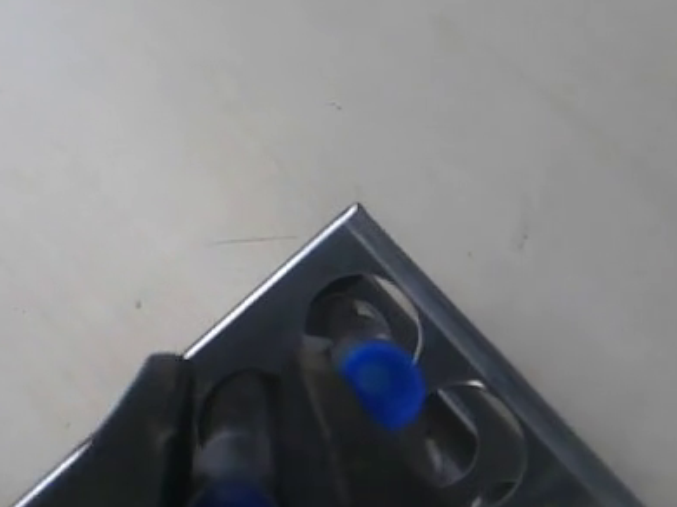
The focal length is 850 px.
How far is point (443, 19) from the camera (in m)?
0.247
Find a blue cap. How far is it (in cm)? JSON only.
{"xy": [381, 370], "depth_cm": 11.7}
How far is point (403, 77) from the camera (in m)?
0.244
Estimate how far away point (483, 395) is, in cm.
14.9
